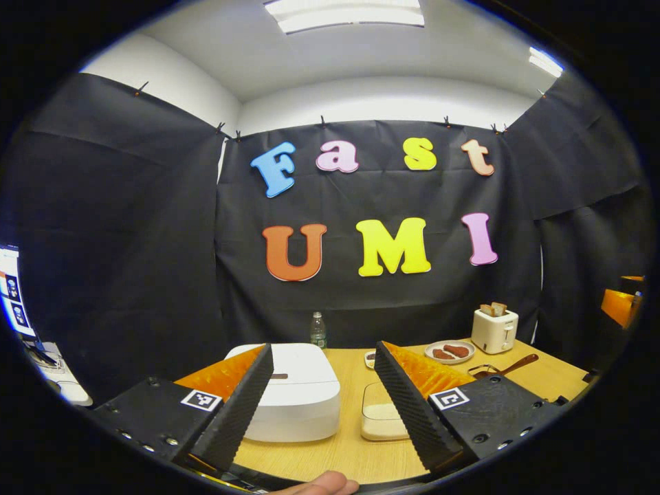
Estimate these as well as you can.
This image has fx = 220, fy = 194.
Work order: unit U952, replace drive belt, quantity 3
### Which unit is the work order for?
U952

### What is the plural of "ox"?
Oxen

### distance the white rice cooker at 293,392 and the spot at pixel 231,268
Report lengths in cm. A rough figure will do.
roughly 90 cm

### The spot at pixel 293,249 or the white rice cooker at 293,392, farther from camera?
the spot at pixel 293,249

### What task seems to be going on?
Probably a kitchen task with a gripper

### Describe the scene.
A two-fingered gripper reaches toward a wooden table holding a white appliance, a clear container, a plate of food and a toaster with bread in it. Behind the table, black cloth covers the walls, with large colorful letters fixed to it. Bright ceiling lights shine from above.

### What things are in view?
A white appliance, a clear container, a bottle, a plate of food, a toaster with bread, a dark-handled utensil, colorful letters and a gripper are in view.

